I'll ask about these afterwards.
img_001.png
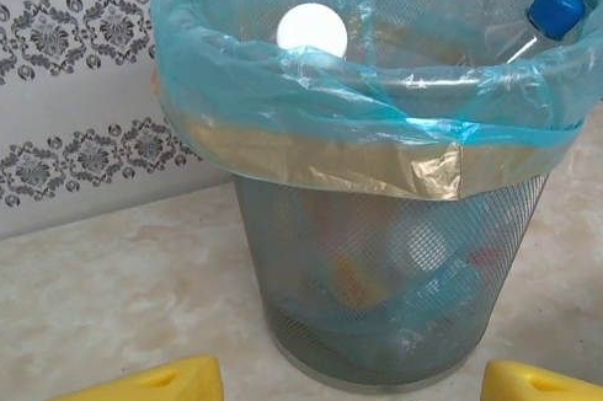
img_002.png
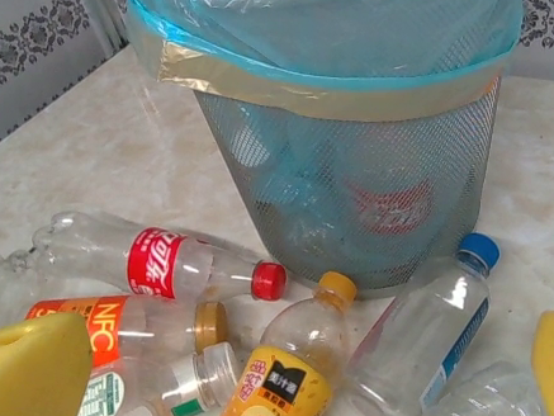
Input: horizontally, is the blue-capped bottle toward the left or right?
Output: Right
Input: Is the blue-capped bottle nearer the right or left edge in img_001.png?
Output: Right
